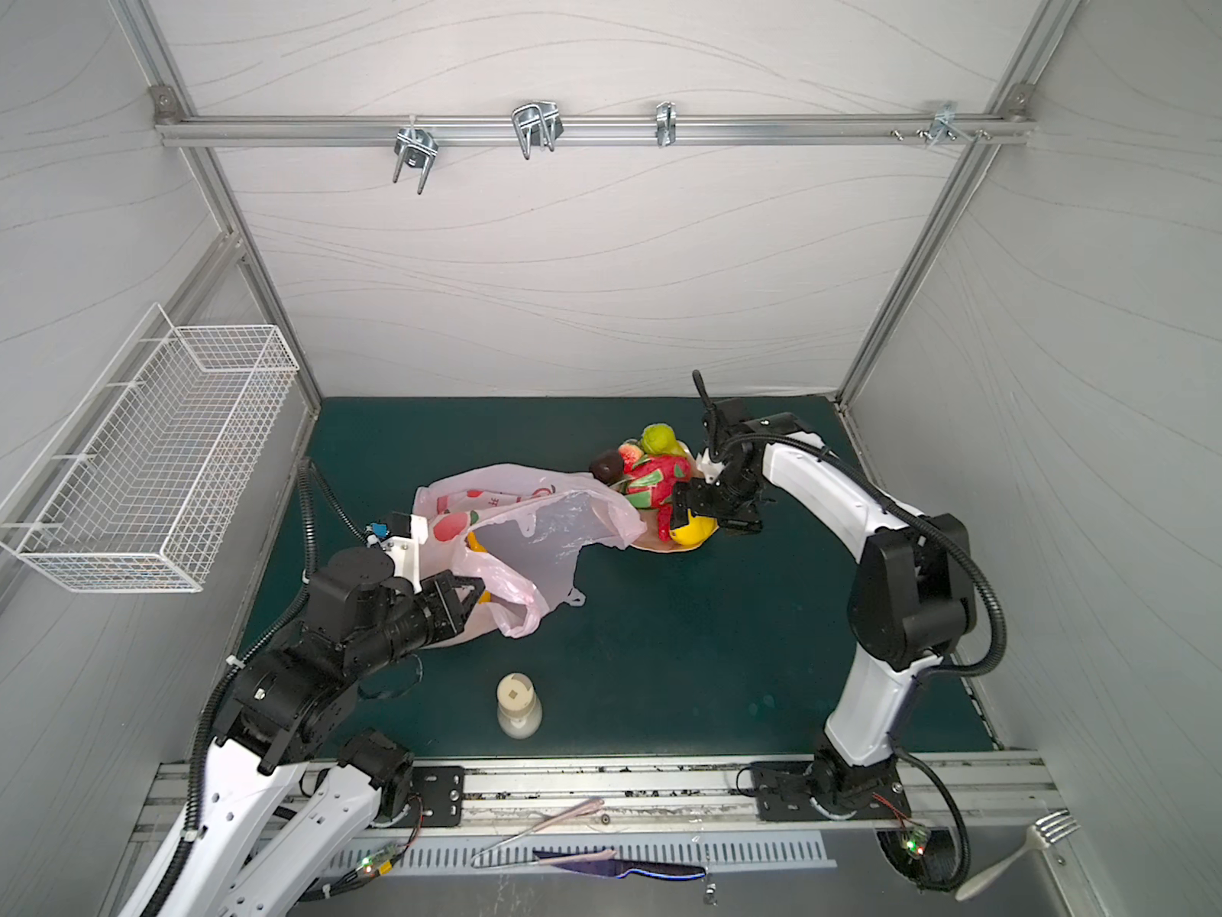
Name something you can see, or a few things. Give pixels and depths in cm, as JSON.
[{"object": "small beige bottle", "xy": [520, 712], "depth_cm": 73.7}, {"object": "pink clear tongs", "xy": [567, 813], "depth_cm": 73.3}]
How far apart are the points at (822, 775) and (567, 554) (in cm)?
47.2
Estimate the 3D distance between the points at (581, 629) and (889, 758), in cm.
43.9
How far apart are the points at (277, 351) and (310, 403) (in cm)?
49.6
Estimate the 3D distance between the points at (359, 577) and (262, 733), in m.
0.13
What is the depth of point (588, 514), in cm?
97.9
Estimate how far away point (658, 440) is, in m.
1.03
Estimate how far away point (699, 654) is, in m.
0.91
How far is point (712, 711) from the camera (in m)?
0.83
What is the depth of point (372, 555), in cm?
51.7
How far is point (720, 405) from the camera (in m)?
0.78
